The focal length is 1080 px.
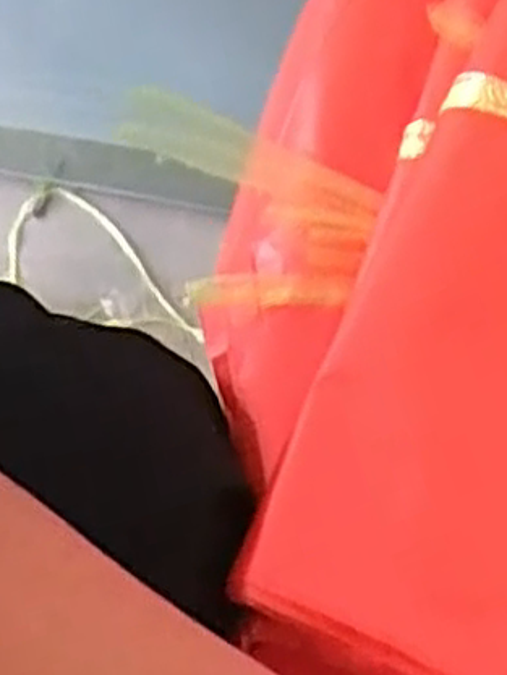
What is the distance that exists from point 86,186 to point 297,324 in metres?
0.538

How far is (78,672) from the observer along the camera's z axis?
0.239 meters

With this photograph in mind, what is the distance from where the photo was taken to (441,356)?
1.169 ft

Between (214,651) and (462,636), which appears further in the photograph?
(462,636)

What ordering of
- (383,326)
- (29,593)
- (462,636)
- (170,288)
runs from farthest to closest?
(170,288)
(383,326)
(462,636)
(29,593)

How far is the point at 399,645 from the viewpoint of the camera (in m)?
0.320

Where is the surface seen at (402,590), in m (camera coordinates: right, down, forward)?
(0.046, 0.077, 0.325)

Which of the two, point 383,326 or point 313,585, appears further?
point 383,326

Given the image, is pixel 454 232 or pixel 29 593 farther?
pixel 454 232

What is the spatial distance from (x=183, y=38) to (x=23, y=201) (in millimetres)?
213

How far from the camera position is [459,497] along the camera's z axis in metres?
0.337

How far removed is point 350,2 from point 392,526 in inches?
8.94

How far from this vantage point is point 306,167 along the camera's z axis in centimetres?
42.0

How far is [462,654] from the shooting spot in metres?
0.319

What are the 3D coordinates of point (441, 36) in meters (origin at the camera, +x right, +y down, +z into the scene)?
(0.075, -0.119, 0.427)

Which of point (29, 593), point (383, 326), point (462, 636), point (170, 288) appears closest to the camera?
point (29, 593)

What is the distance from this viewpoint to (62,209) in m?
0.899

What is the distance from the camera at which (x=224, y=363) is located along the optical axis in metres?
0.397

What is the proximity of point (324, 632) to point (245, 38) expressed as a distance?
2.470 feet

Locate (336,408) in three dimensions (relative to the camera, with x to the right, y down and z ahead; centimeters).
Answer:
(2.7, 2.3, 34.7)

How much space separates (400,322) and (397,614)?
95 mm

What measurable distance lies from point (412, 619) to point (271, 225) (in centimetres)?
16.3

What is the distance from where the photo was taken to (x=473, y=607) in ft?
1.063
